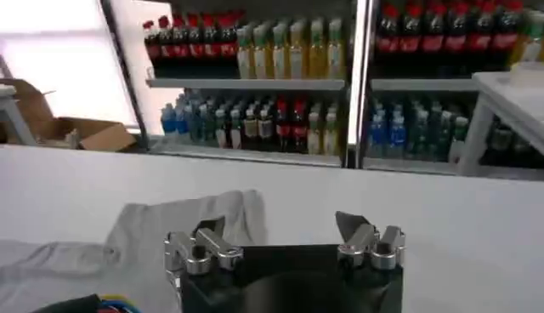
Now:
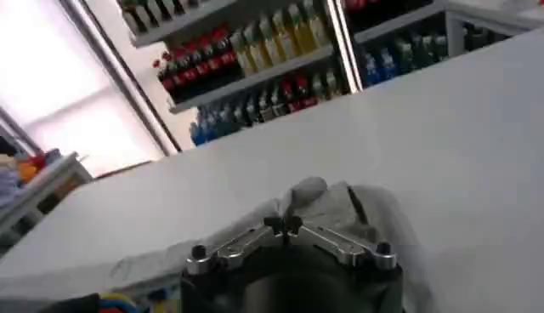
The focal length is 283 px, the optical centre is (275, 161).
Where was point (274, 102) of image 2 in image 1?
[263, 117]
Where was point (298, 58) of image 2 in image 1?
[304, 80]
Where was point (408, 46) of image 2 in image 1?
[425, 113]
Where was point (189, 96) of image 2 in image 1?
[173, 75]
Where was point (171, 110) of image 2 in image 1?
[148, 81]
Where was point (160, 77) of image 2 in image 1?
[147, 41]
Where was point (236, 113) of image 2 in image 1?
[218, 112]
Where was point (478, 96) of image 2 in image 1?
[513, 278]
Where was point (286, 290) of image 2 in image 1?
on the gripper
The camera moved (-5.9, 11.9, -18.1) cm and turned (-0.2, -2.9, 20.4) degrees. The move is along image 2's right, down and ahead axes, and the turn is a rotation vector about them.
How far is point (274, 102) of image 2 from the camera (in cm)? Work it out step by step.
Same point in image 1: (263, 117)
Lens distortion: small
Without the rotation = (263, 117) rotated by (0.2, 2.9, -20.4) degrees = (262, 121)
Shift in y = 121 - 102 = 19 px
Pixels from centre = 121 - 161 = -40 px
Depth = (focal length * move down - pixels from centre * move ahead) / shift = (283 * 11.9 - (-40) * (-18.1)) / 19 = (3367.7 - 724) / 19 = 2643.7 / 19 = 139.1 cm
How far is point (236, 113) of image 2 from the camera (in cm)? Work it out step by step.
Same point in image 1: (218, 112)
Lens distortion: small
Without the rotation = (218, 112) rotated by (0.2, 2.9, -20.4) degrees = (219, 132)
Shift in y = 132 - 113 = 19 px
Pixels from centre = 132 - 161 = -29 px
Depth = (focal length * move down - pixels from centre * move ahead) / shift = (283 * 11.9 - (-29) * (-18.1)) / 19 = (3367.7 - 524.9) / 19 = 2842.8 / 19 = 149.6 cm
